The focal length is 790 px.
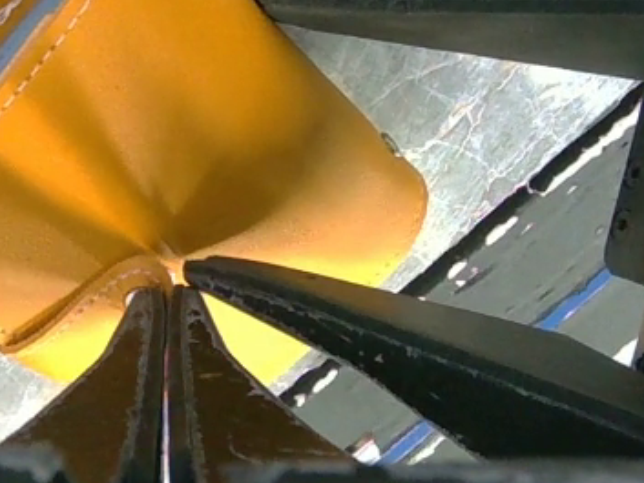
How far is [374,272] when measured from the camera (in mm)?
181

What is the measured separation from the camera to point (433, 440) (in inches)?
11.30

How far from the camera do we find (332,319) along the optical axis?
4.93 inches

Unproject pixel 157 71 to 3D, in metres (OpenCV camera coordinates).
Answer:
(-0.027, -0.028, 0.125)

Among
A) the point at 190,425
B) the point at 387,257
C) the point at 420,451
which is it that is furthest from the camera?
the point at 420,451

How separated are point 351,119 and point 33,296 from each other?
0.07 meters

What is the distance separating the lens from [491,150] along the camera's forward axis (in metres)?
0.22

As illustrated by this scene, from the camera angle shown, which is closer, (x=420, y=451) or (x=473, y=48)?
(x=473, y=48)

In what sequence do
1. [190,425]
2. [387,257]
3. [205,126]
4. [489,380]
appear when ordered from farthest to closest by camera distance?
[387,257] > [205,126] > [489,380] > [190,425]

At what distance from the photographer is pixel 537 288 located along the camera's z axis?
27.1 centimetres

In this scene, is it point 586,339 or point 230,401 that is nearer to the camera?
point 230,401

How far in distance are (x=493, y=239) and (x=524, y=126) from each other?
1.51 inches

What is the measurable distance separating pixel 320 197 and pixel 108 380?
7.5 cm

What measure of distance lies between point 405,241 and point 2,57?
0.326ft

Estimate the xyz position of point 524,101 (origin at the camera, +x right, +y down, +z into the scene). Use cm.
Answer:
(5.0, -3.6, 21.1)

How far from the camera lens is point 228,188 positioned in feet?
0.48

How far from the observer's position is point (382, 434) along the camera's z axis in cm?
27.5

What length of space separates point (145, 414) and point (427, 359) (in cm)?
4.7

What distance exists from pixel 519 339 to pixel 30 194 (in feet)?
0.27

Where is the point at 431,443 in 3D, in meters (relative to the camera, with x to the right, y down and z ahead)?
(0.036, 0.070, 0.288)

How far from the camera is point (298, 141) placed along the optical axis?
151mm

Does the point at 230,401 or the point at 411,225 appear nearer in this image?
the point at 230,401

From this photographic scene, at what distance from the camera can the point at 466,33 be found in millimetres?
132
